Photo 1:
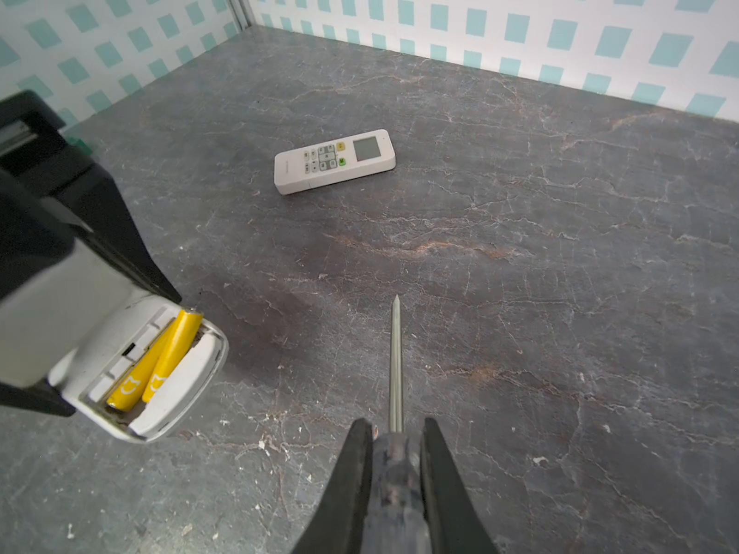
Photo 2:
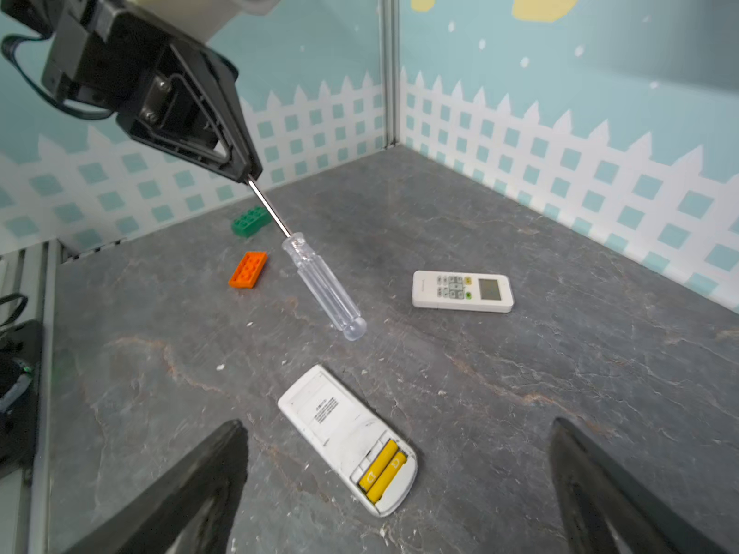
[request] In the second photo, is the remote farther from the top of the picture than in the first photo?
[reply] yes
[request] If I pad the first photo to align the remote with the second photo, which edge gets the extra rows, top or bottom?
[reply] top
